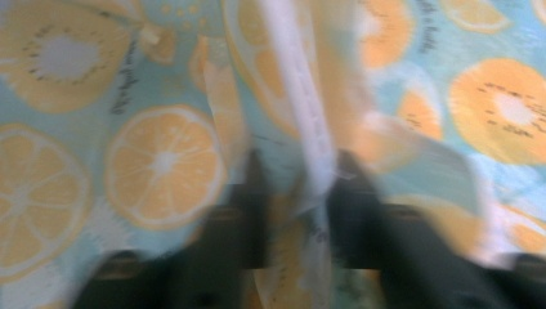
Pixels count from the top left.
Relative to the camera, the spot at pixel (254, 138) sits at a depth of 10.9 centimeters.
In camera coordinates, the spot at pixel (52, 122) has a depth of 12.7 centimeters.
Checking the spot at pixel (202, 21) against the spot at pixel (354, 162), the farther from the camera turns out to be the spot at pixel (202, 21).
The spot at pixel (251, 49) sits 12.1 centimeters from the camera.
